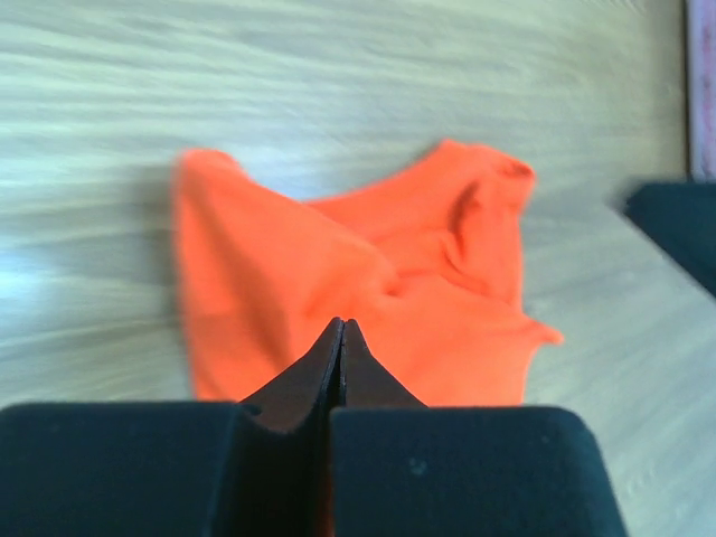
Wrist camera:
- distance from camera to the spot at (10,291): 16.1 cm
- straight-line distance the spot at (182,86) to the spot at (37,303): 10.6 cm
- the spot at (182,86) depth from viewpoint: 18.9 cm
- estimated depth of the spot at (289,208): 18.3 cm
